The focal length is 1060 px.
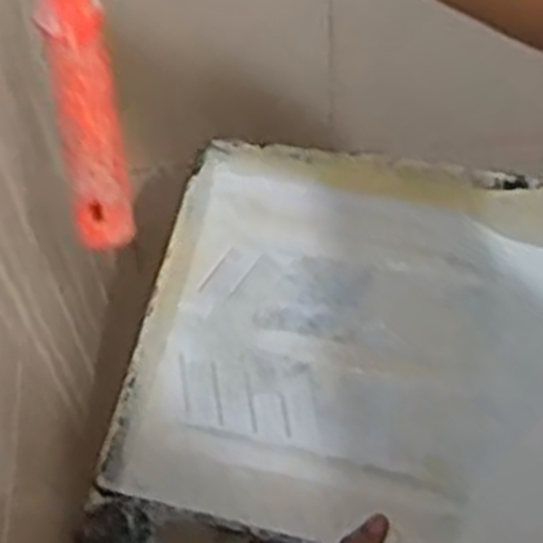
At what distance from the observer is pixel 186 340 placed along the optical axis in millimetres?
729

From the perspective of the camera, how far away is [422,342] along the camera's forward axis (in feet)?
2.399

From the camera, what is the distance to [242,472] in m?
0.671

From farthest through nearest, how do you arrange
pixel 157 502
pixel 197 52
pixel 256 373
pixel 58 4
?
pixel 197 52 → pixel 256 373 → pixel 157 502 → pixel 58 4

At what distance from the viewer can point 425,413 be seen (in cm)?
70.4

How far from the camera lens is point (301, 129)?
3.039 ft

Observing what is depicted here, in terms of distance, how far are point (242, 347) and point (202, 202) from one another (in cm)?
11.0

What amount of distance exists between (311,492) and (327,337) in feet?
0.387

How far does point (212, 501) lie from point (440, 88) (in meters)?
0.417

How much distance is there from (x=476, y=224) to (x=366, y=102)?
184 millimetres

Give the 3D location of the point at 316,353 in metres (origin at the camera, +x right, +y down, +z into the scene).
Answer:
(0.031, 0.056, 0.728)

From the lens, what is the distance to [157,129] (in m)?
0.913

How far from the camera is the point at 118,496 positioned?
632mm

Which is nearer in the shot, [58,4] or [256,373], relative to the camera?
[58,4]

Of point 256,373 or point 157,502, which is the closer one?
point 157,502

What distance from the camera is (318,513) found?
65.0 cm

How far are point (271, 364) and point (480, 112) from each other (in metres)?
0.313

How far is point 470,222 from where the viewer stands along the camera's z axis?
30.49 inches

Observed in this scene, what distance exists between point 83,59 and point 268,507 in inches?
11.75

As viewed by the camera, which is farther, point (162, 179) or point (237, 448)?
point (162, 179)

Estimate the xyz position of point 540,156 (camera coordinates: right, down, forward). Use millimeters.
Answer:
(228, -98, 902)

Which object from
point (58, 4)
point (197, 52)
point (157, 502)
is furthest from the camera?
point (197, 52)

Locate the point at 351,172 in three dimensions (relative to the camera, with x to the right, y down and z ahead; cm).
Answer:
(5.9, -7.3, 78.3)
